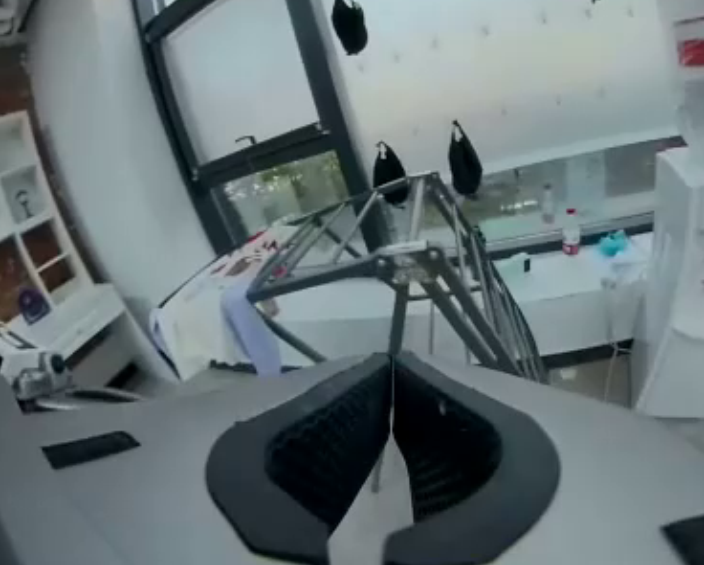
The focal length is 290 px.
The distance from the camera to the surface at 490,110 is 85.1 centimetres.
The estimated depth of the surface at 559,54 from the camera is 64.2 centimetres.
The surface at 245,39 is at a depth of 93.7 centimetres.
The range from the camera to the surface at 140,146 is 115.0 centimetres.
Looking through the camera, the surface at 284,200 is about 138.3 centimetres away.
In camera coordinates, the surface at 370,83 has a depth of 93.2 centimetres.
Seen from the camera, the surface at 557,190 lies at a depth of 95.3 centimetres.
